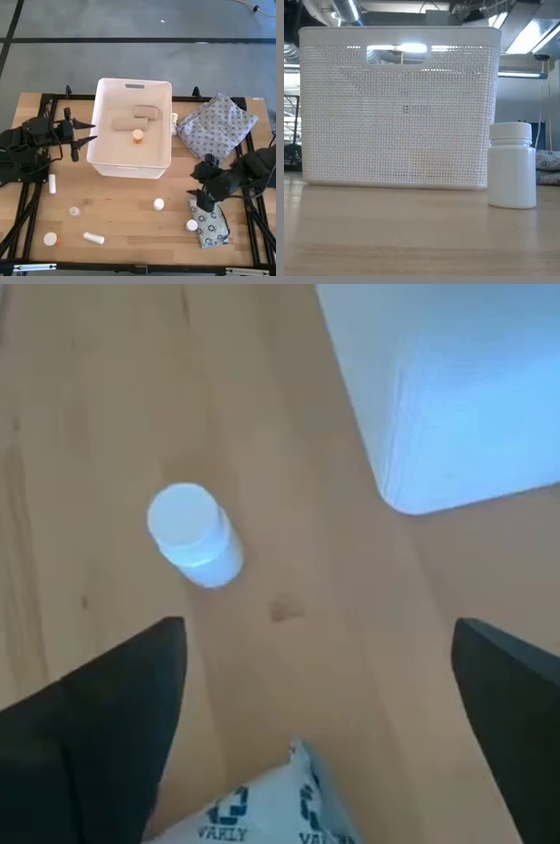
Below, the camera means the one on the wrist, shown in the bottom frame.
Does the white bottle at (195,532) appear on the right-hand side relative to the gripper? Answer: No.
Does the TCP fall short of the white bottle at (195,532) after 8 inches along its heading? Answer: No.
